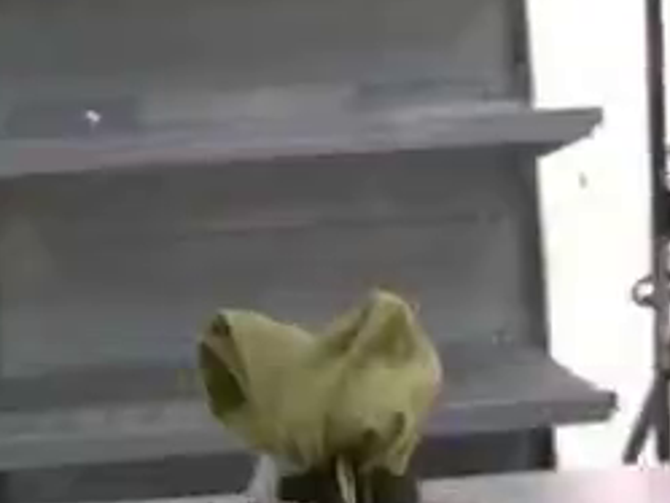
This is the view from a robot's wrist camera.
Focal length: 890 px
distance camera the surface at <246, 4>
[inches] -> 57.5 inches
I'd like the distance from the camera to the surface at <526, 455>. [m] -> 1.468 meters
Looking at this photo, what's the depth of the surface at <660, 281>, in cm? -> 103.6 centimeters
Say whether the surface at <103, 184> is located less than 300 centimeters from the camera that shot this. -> Yes
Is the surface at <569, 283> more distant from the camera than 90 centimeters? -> Yes
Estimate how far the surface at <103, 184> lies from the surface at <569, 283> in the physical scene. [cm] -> 79.4 centimeters
